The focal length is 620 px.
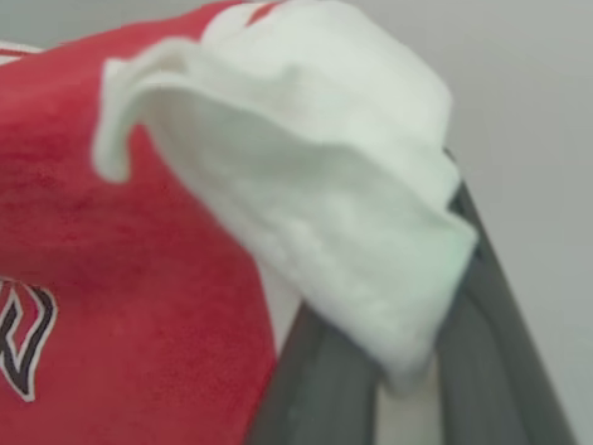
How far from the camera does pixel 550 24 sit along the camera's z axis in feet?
1.181

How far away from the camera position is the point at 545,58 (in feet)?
1.228

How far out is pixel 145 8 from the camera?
0.469 meters

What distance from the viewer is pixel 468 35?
0.387m
